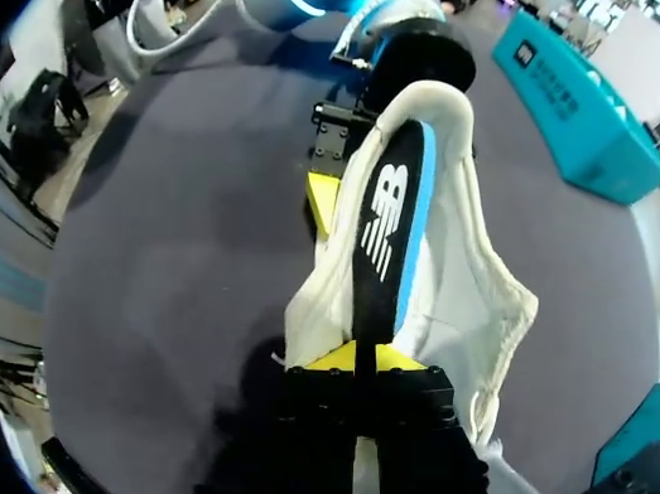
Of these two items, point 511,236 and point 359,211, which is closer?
point 359,211

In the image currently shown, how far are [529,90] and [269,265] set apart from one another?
0.497 m

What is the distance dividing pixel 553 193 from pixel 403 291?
315mm

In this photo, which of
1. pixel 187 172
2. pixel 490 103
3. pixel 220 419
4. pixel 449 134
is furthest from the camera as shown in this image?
pixel 490 103

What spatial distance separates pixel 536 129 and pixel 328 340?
1.465ft

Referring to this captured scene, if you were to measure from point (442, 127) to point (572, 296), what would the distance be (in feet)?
0.845

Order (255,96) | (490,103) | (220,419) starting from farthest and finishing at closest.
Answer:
1. (490,103)
2. (255,96)
3. (220,419)

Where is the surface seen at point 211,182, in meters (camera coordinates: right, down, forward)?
(-0.104, -0.055, 0.209)

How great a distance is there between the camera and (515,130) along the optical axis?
287 millimetres

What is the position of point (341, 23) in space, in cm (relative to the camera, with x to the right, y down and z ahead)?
(0.3, -39.6, 34.8)

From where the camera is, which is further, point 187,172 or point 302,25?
point 302,25

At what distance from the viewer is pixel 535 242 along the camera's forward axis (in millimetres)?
220

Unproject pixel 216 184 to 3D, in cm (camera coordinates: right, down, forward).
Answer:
(-9.9, -5.2, 20.9)

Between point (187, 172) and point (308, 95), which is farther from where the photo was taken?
point (308, 95)

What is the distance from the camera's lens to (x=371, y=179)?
5.01 inches

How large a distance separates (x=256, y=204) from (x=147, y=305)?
0.399 ft

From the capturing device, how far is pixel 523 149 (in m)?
0.273

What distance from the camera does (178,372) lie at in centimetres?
15.3

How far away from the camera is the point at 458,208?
0.130 m

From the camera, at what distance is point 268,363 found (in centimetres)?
16.4

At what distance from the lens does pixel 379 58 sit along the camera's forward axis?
0.149 meters

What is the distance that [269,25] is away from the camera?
22.9 centimetres

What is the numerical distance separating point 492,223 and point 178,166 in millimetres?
305
